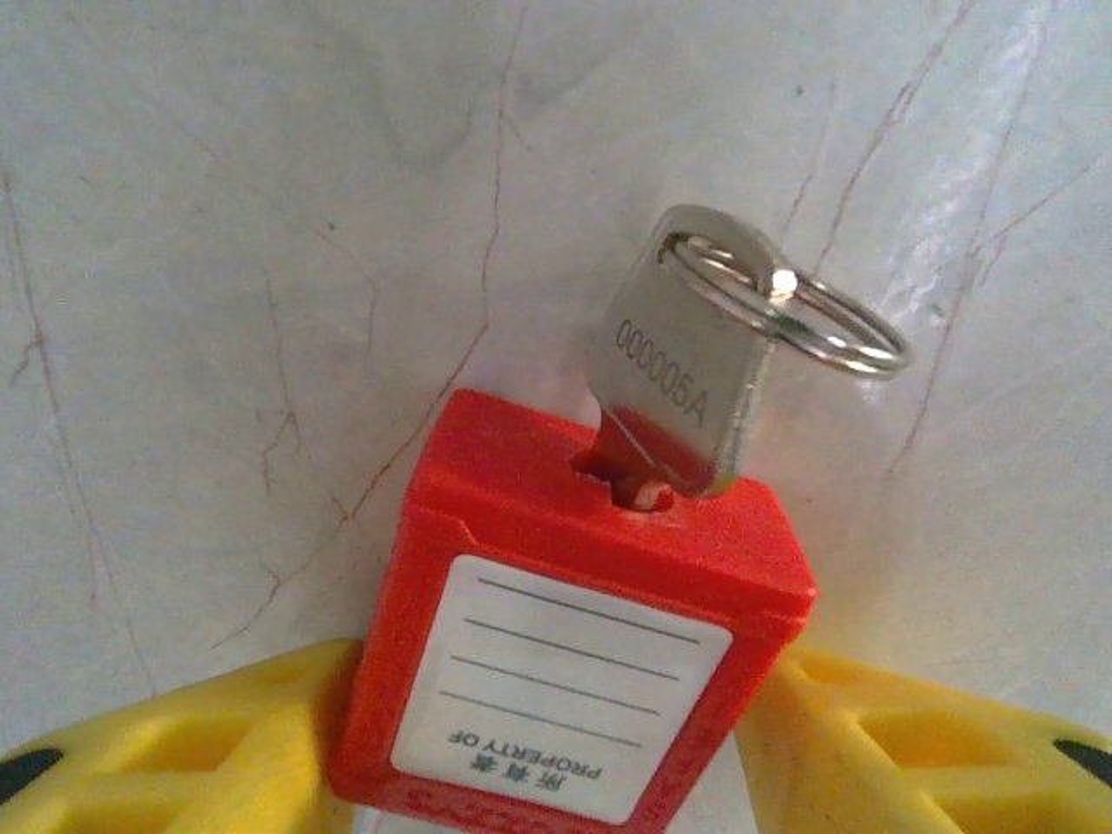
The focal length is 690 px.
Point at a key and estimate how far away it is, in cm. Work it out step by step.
Pixel: (697, 320)
Endpoints: (646, 482), (798, 270)
Size in the image = sqrt((798 - 646)**2 + (482 - 270)**2) = 261 px
Actual size ~ 2.2 cm
Depth = focal length * actual size / size in the image = 690 * 2.2 / 261 = 5.8 cm
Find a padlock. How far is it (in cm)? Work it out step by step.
Pixel: (574, 643)
Endpoints: (391, 559), (771, 666)
Size in the image = sqrt((771 - 391)**2 + (666 - 559)**2) = 395 px
Actual size ~ 3.7 cm
Depth = focal length * actual size / size in the image = 690 * 3.7 / 395 = 6.5 cm
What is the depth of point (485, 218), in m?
0.068
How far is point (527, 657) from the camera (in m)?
0.065
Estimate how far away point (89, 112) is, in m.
0.066
